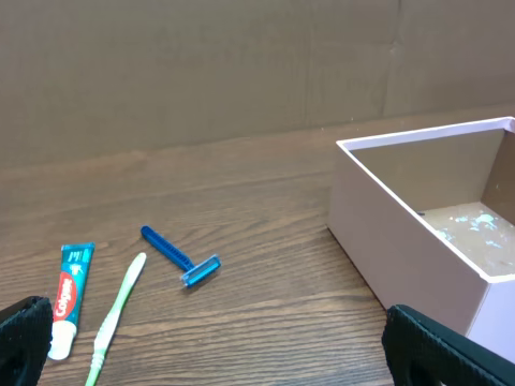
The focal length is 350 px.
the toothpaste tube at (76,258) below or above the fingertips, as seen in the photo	Above.
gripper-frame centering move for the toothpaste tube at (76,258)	Left 14.4 cm, down 14.6 cm.
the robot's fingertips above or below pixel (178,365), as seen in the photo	Above.
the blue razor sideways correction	Left 1.7 cm.
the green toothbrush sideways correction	Left 9.1 cm.
